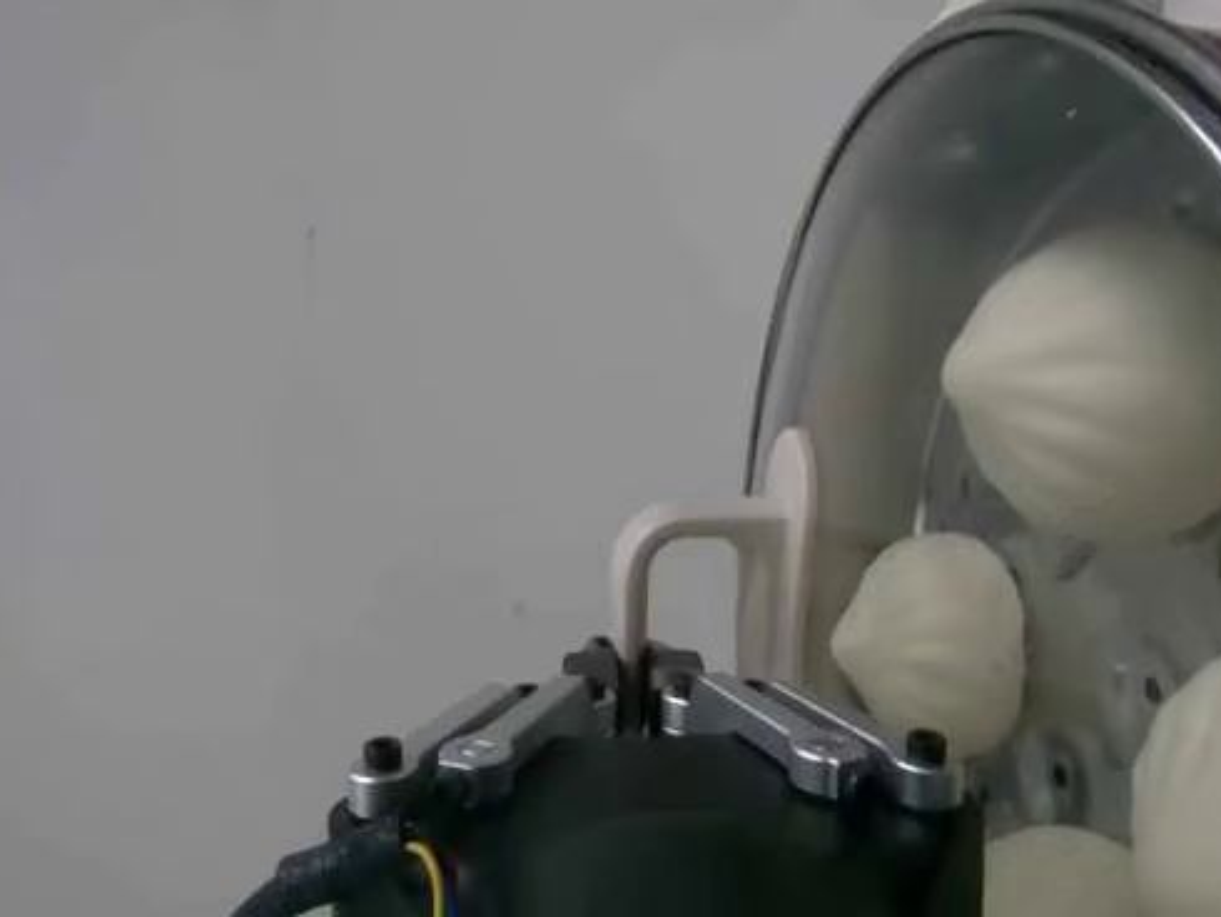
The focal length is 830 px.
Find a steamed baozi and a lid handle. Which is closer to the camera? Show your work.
Steamed baozi: at (1115, 352), depth ≈ 17.4 cm
Lid handle: at (718, 519), depth ≈ 23.8 cm
Compare the depths: 17.4 < 23.8
Closer: steamed baozi
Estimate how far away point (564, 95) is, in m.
0.505
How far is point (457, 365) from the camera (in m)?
0.501
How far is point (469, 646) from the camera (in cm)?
50.3
